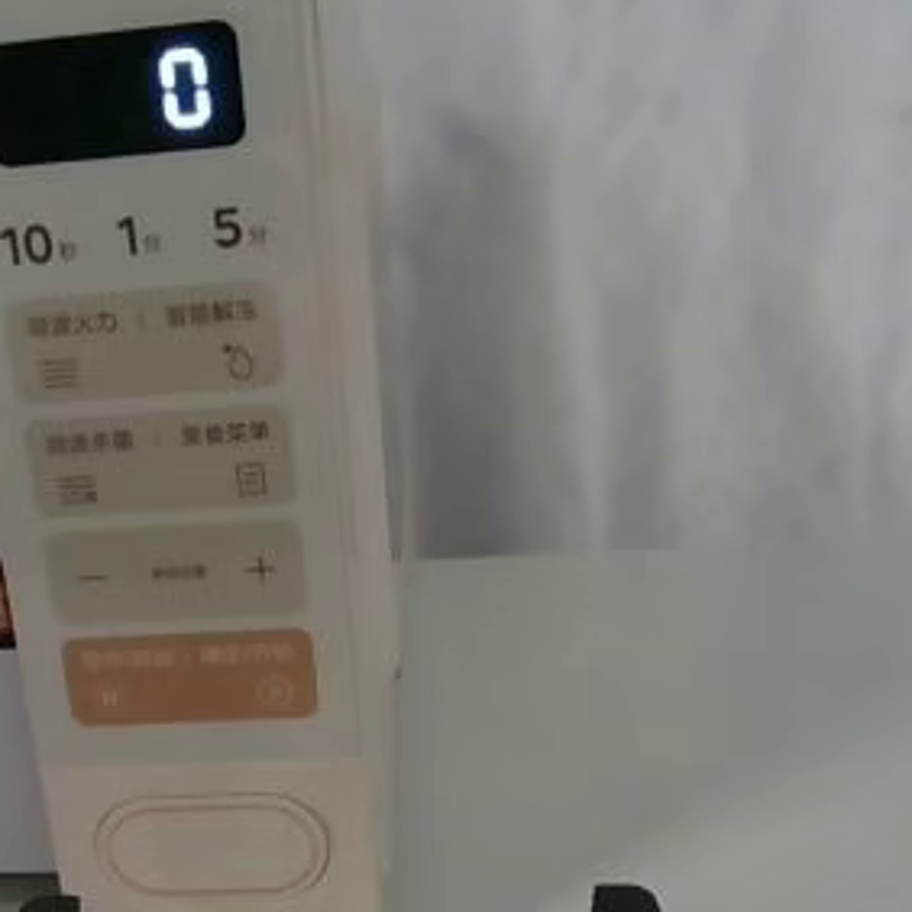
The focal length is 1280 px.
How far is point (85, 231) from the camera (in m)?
0.264
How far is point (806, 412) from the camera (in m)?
0.625
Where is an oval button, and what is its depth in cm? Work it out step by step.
Position in the image: (208, 845)
Edge pixels: (95, 849), (328, 841)
Size in pixels = √((328 − 95)² + (849 − 841)²) = 233 px
True size ≈ 5.8 cm
Distance from the camera = focal length × true size / size in pixels = 1280 × 5.8 / 233 = 31.9 cm
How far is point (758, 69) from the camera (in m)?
0.578
